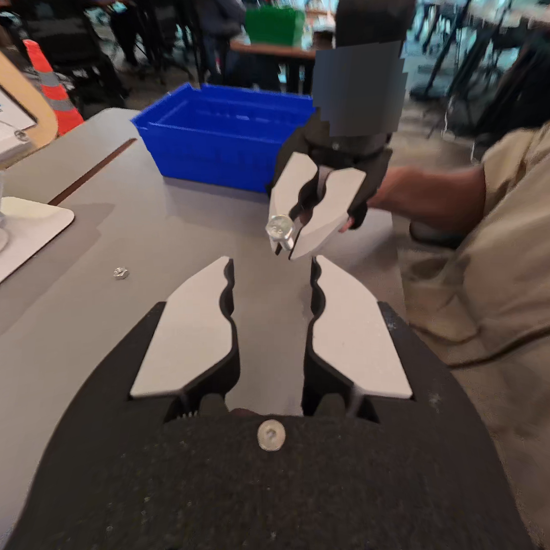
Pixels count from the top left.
How far off is the wooden-edged board @ x=44, y=119 from whoever took this picture? ~308 millimeters
Estimate, in the real 3D scene, the distance from the grey table @ x=178, y=238 to the loose silver nut @ x=121, y=273. ~94 millimeters
Using depth, how far is the surface at x=409, y=190 from the blue bin @ x=226, y=143? ~282 millimeters
